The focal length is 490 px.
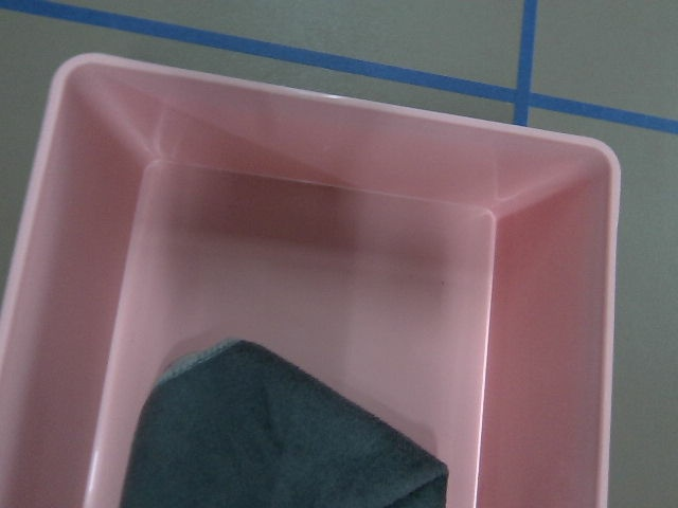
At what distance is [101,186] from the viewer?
0.787 ft

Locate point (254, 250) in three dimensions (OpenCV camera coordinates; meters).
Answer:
(-0.052, -0.001, 0.297)

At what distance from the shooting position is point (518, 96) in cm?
33.8

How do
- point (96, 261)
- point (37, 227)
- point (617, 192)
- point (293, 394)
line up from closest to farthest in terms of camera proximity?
1. point (37, 227)
2. point (617, 192)
3. point (96, 261)
4. point (293, 394)

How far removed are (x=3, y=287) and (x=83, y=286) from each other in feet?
0.26

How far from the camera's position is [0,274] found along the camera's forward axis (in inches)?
10.95

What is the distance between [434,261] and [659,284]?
0.16 metres

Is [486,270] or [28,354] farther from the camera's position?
[486,270]

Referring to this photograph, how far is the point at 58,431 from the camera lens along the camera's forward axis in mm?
229

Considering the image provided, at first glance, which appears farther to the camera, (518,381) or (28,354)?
(518,381)

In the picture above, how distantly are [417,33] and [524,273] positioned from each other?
0.18 meters

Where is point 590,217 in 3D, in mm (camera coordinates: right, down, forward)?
(119, -17, 233)

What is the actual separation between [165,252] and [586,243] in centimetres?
22.7

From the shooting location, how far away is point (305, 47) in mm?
322

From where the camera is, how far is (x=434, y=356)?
0.996 feet

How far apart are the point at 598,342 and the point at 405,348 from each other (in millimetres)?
115

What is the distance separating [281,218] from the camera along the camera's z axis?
302 mm

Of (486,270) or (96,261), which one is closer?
(96,261)

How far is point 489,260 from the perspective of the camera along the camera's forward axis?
31.7 cm

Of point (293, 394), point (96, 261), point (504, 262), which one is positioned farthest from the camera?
point (504, 262)

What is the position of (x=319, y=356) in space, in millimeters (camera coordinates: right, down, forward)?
(-13, 62, 294)

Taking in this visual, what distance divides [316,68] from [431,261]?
0.482 feet

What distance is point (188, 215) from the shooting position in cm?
29.4
